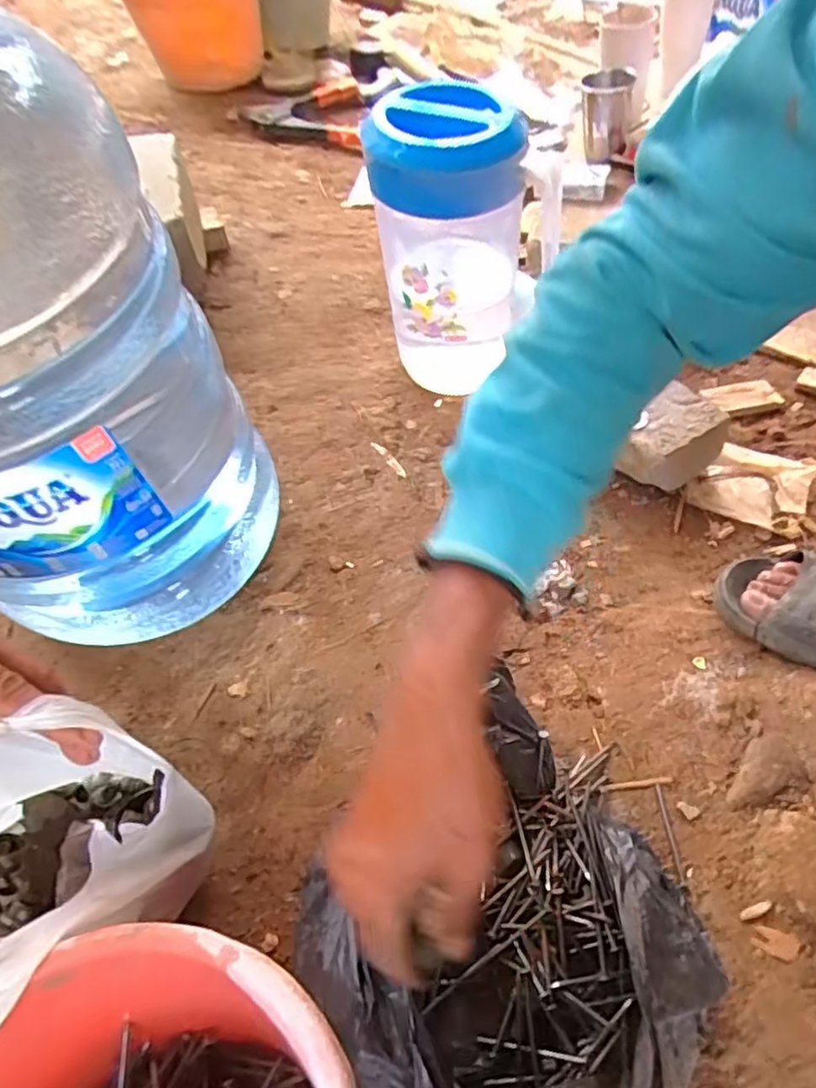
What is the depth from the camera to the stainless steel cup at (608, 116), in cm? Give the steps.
Edges: (607, 69), (607, 163)
Actual span parallel to the image plane ≈ 12.3 cm
Apparent span = 163 − 69 = 94 px
Focal length ≈ 630 px
Distance = focal length × actual span / apparent span = 630 × 12.3 / 94 = 82.4 cm
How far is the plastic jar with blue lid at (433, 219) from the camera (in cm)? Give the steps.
Edges: (443, 80), (443, 396)
Actual span parallel to the image plane ≈ 35.1 cm
Apparent span = 396 − 80 = 316 px
Distance = focal length × actual span / apparent span = 630 × 35.1 / 316 = 70.0 cm
